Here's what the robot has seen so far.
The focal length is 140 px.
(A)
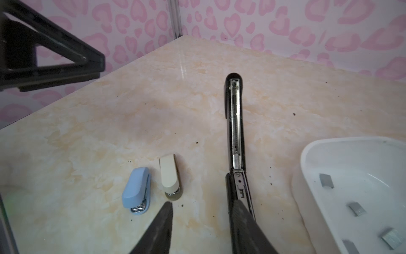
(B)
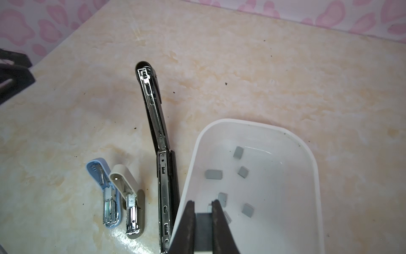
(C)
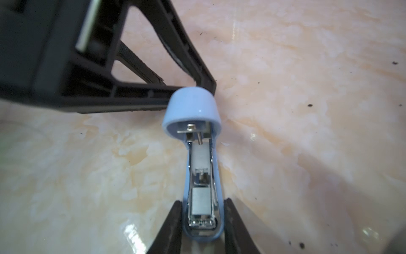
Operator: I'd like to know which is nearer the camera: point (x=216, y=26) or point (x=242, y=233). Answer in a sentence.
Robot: Point (x=216, y=26) and point (x=242, y=233) differ in depth, and the closer of them is point (x=242, y=233).
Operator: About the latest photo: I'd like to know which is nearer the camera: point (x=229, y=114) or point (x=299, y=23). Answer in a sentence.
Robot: Comparing point (x=229, y=114) and point (x=299, y=23), the smaller distance from the camera belongs to point (x=229, y=114).
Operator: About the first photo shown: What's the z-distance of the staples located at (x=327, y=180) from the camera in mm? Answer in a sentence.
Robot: By my estimate, the staples located at (x=327, y=180) are 216 mm from the camera.
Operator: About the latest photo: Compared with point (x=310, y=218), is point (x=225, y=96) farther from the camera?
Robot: Yes.
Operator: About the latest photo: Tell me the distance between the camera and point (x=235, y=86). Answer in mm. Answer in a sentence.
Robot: Relative to the camera, point (x=235, y=86) sits at a depth of 158 mm.
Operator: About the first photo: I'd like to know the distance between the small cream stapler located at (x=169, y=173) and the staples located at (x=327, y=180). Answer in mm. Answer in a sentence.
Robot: Taking depth into account, the small cream stapler located at (x=169, y=173) and the staples located at (x=327, y=180) are 237 mm apart.
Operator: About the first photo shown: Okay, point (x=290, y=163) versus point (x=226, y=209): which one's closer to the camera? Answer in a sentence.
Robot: Looking at point (x=290, y=163) and point (x=226, y=209), what sits nearer the lens is point (x=226, y=209).
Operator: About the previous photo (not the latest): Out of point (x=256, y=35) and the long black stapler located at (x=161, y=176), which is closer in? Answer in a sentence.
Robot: Between point (x=256, y=35) and the long black stapler located at (x=161, y=176), the lens is nearest to the long black stapler located at (x=161, y=176).
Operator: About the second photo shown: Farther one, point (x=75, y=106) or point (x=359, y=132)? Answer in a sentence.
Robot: Comparing how far point (x=75, y=106) and point (x=359, y=132) are from the camera, the farther is point (x=75, y=106).
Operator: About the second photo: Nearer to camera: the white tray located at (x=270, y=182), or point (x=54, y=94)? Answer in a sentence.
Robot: Comparing the white tray located at (x=270, y=182) and point (x=54, y=94), the smaller distance from the camera belongs to the white tray located at (x=270, y=182).
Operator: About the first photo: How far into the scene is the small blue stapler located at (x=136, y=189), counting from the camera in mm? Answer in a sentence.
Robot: The range from the camera to the small blue stapler located at (x=136, y=189) is 194 mm.
